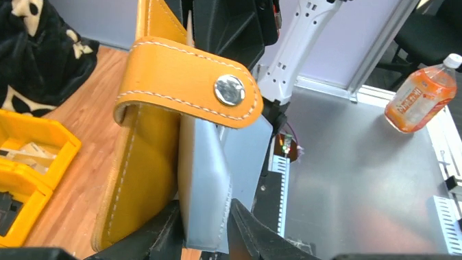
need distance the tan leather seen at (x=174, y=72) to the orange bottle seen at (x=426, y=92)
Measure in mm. 819 millimetres
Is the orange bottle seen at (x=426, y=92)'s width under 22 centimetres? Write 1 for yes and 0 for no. 1
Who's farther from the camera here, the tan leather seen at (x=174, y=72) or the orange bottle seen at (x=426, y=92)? the orange bottle
